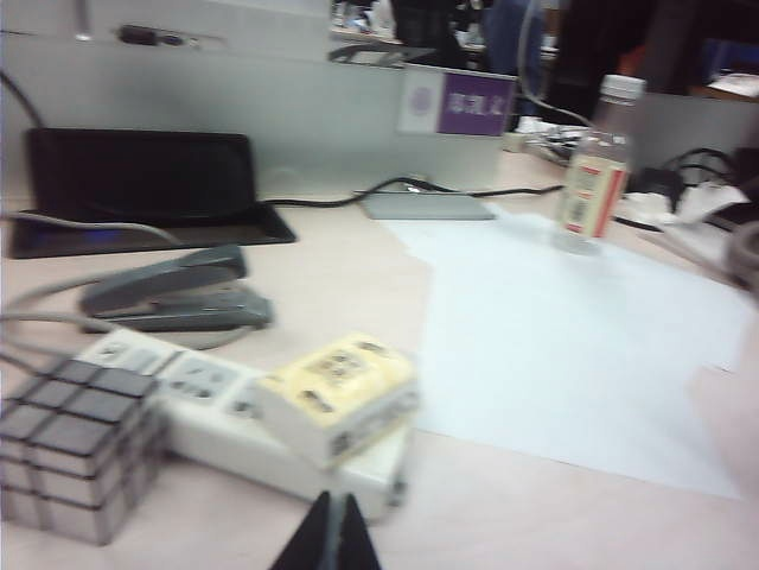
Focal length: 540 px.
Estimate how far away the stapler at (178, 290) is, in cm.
42.4
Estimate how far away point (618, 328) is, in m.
0.505
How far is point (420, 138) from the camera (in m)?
0.755
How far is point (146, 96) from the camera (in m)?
0.588
